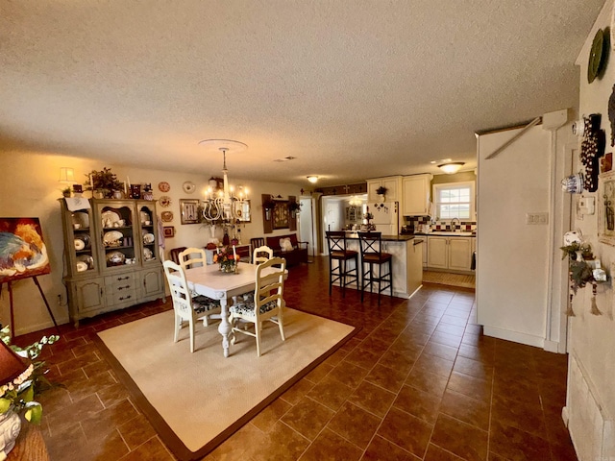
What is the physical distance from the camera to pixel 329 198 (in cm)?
814

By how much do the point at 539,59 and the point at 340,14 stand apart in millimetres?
1268

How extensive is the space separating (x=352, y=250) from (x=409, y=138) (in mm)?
2145

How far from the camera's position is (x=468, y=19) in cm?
112

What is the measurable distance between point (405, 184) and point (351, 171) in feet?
5.15

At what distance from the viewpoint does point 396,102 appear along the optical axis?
1951 mm

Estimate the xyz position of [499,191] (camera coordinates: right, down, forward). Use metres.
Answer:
(2.03, -0.41, 2.63)

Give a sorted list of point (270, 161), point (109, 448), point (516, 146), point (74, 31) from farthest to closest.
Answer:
point (270, 161)
point (516, 146)
point (109, 448)
point (74, 31)

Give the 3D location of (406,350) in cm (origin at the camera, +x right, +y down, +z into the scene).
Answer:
(102, 123, 255)

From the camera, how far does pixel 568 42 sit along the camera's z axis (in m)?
1.31

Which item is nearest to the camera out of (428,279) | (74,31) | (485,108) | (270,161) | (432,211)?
(74,31)

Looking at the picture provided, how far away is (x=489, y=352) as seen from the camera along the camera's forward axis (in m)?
2.47

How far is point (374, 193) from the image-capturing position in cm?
614

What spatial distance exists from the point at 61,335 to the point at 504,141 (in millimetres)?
5572

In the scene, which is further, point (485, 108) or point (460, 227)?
point (460, 227)

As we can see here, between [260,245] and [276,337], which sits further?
[260,245]

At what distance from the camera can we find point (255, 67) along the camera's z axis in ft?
4.75

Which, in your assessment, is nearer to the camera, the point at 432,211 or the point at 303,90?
the point at 303,90

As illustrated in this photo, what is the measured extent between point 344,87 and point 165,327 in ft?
11.0

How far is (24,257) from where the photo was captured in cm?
285

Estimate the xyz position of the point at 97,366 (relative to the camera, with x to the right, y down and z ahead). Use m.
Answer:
(-2.04, 1.32, 2.41)

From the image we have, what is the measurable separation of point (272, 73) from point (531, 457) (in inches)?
107

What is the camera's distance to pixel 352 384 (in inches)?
81.4
